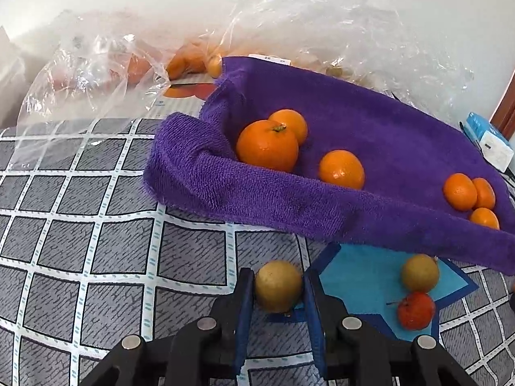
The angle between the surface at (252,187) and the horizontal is 82°.
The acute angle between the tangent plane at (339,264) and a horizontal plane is 2°.
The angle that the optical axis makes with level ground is 44°.
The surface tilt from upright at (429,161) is 89°.
